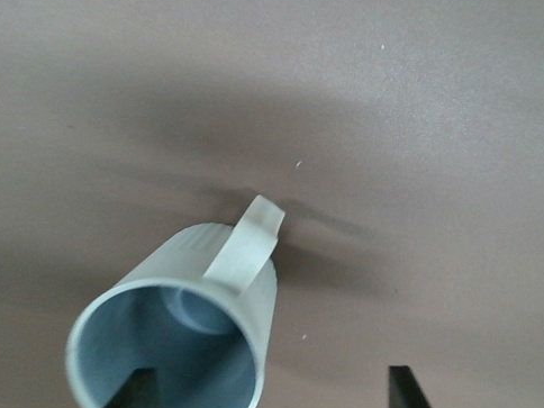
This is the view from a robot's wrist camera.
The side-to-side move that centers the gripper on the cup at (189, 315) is 61 millimetres to the left.
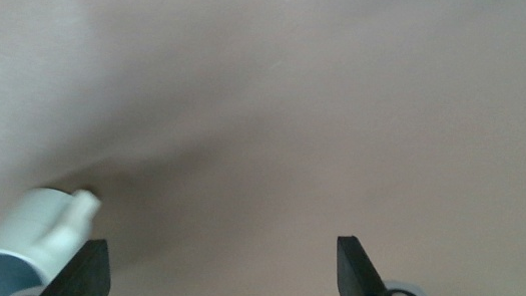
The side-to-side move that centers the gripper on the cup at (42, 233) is 165 millimetres to the left.
